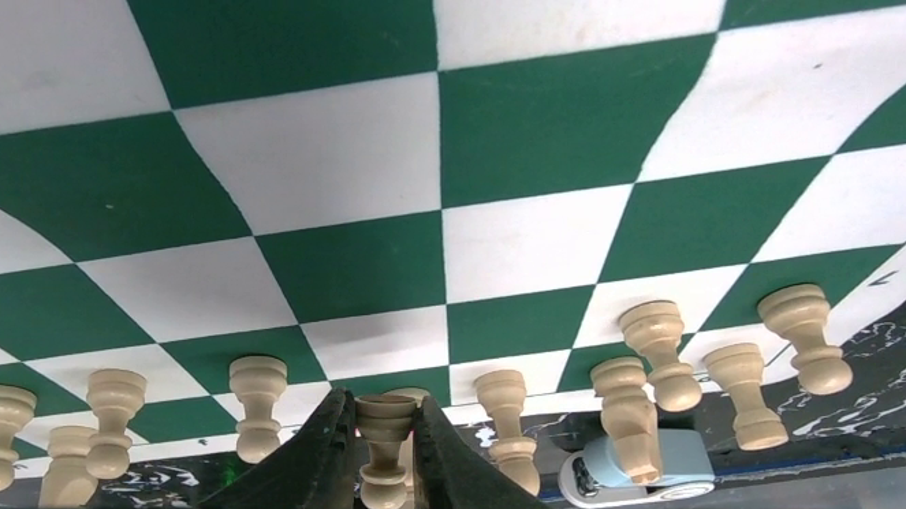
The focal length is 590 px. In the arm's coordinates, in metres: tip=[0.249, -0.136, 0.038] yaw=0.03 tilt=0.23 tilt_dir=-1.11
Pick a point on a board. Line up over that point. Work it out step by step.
Board: pixel (376, 191)
Spot straight below the gripper: (376, 337)
Error right in the image ≈ 0.002 m
Error up in the image ≈ 0.058 m
Image right, in the arm's axes = (cos(yaw), sin(yaw)) = (cos(0.03), sin(0.03)) = (1.000, 0.030)
Image up, in the arm's axes = (-sin(yaw), cos(yaw)) = (-0.030, 1.000)
Move = error right × image right + error up × image up = 0.002 × (1.000, 0.030) + 0.058 × (-0.030, 1.000) = (0.000, 0.058) m
Goal = tip + move = (0.249, -0.136) + (0.000, 0.058) = (0.249, -0.078) m
Distance to move = √(0.000² + 0.058²) = 0.058 m
Lined up before the move (within 0.02 m)? 0.058 ≥ 0.02, so no
